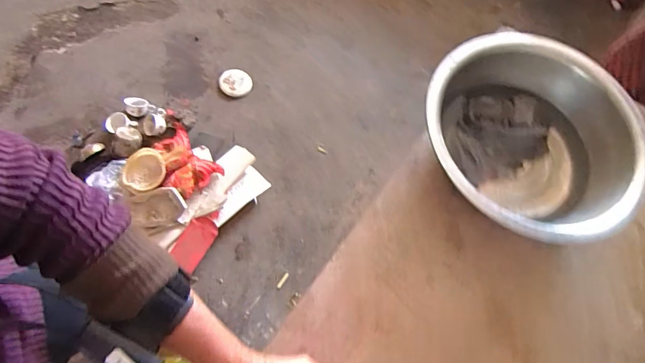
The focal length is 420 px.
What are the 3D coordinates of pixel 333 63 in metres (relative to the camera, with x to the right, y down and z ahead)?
(0.042, -0.465, 1.639)

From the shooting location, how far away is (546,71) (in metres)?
0.575

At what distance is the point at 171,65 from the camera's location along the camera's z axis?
4.957 ft

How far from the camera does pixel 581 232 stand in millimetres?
483

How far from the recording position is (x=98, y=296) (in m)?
0.328

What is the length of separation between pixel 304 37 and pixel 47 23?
37.99 inches

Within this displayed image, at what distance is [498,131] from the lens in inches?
22.58

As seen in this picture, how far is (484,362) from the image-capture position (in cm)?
49.3

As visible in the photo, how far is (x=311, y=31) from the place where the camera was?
1675mm

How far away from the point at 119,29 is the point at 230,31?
41.3cm

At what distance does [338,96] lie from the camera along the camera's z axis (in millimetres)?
1589

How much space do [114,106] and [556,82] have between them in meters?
1.330

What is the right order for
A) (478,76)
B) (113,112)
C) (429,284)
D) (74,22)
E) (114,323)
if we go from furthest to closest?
(74,22)
(113,112)
(478,76)
(429,284)
(114,323)

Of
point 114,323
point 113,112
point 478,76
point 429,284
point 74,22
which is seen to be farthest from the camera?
point 74,22

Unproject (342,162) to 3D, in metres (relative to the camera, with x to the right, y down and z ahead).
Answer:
(0.070, -0.067, 1.460)

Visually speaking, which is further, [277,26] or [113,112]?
[277,26]

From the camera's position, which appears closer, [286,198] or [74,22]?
[286,198]

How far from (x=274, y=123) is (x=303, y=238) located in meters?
0.436

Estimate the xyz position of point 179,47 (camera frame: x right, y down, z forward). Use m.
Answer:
(-0.541, -0.508, 1.565)

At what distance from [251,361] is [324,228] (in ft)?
3.225

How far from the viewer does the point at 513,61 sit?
582 mm

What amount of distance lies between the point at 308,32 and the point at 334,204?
0.743 meters

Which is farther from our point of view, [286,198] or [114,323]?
[286,198]
